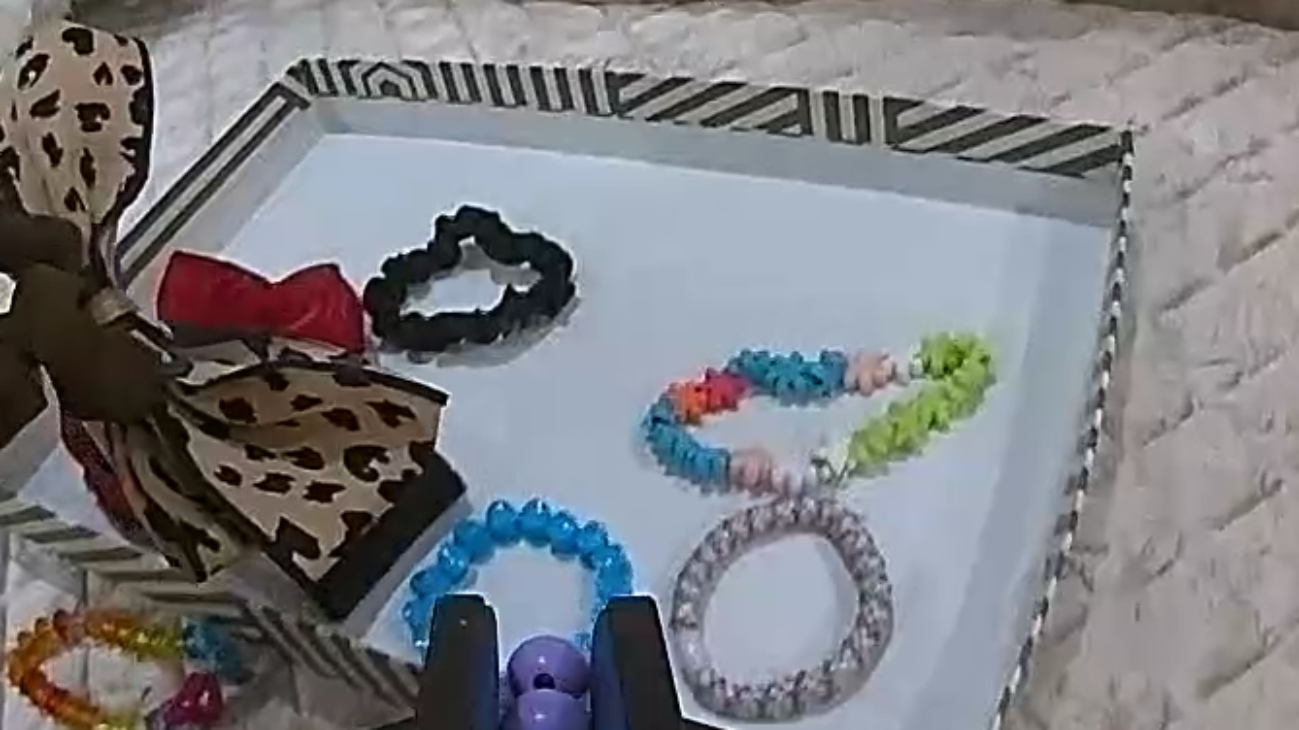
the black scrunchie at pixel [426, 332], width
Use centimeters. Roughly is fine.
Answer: Approximately 7 cm.
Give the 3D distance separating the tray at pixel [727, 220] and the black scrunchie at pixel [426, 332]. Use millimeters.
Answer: About 107 mm apart.
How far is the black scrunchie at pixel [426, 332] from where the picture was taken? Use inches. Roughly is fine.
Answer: About 15 in from the camera.
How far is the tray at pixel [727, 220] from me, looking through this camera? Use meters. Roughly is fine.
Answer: That's 0.40 m.
